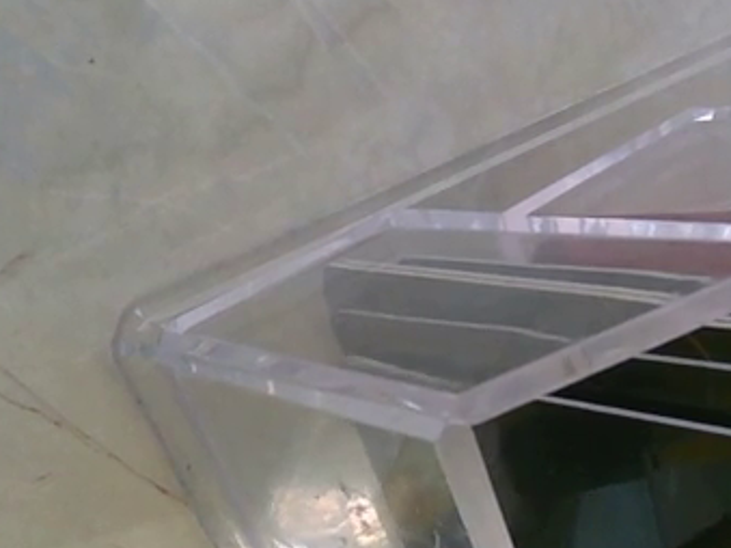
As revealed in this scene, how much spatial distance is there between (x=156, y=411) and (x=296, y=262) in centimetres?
2.3

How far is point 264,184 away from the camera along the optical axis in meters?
0.10

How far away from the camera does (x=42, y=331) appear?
0.09m

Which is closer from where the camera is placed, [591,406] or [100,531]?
[591,406]

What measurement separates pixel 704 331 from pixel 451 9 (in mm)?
54

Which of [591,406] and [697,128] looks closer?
[591,406]

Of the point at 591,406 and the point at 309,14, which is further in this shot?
the point at 309,14

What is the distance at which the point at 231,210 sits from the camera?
0.311ft

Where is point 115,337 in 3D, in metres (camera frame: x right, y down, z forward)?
(-0.027, 0.007, 0.093)

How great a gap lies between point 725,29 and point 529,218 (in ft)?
0.15

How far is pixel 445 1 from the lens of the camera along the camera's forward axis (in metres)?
0.10

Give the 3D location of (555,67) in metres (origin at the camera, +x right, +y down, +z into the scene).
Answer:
(0.024, -0.025, 0.106)

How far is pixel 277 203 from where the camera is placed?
97mm

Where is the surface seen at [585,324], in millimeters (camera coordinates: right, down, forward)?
(16, 4, 61)

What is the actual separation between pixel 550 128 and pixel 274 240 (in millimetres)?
38

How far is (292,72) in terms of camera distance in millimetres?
94

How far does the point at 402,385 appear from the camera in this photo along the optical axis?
62mm

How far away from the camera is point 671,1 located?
0.362 ft

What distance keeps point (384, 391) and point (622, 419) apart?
0.02 meters

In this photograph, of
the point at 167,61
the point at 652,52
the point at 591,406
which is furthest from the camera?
the point at 652,52

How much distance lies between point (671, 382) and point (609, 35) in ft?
0.19

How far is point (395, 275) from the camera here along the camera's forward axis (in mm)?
90

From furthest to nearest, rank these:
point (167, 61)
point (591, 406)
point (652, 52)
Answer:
point (652, 52) → point (167, 61) → point (591, 406)
